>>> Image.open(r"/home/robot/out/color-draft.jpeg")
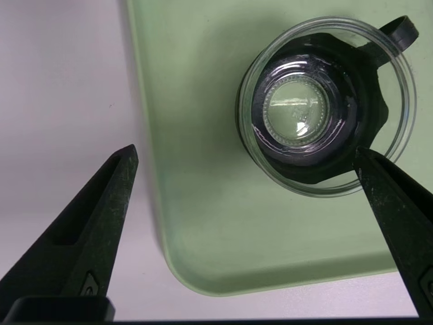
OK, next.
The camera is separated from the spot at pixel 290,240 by eighteen centimetres.
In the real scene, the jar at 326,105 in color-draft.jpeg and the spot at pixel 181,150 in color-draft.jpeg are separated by nine centimetres, point to point.
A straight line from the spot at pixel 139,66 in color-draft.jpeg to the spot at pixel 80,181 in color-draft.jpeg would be eight centimetres long.
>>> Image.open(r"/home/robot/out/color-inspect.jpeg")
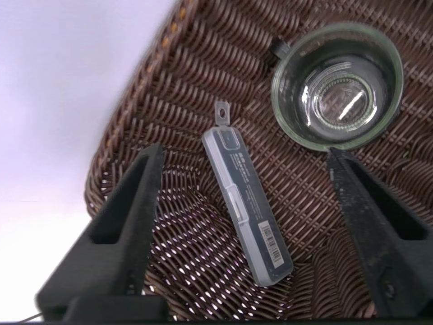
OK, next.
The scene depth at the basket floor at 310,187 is twenty-three centimetres.
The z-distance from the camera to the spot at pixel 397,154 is twenty centimetres.
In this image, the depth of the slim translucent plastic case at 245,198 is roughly twenty-two centimetres.
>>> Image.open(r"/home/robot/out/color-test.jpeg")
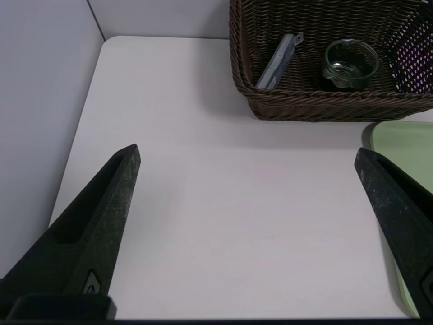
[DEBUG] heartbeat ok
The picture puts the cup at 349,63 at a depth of forty-four centimetres.
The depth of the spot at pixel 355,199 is thirty-eight centimetres.
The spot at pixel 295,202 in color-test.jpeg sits thirty-eight centimetres from the camera.
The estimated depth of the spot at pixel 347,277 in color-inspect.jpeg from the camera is sixteen centimetres.
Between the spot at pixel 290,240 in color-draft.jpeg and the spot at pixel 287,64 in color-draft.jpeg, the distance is eleven centimetres.
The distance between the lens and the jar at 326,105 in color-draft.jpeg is sixteen centimetres.
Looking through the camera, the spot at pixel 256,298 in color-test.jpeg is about thirty-three centimetres away.
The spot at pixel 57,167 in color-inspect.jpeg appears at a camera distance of twenty-three centimetres.
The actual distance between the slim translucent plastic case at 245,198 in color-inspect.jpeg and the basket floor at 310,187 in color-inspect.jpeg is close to five centimetres.
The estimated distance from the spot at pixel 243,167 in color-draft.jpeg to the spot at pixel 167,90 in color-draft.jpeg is six centimetres.
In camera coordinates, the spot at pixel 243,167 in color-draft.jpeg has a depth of seventeen centimetres.
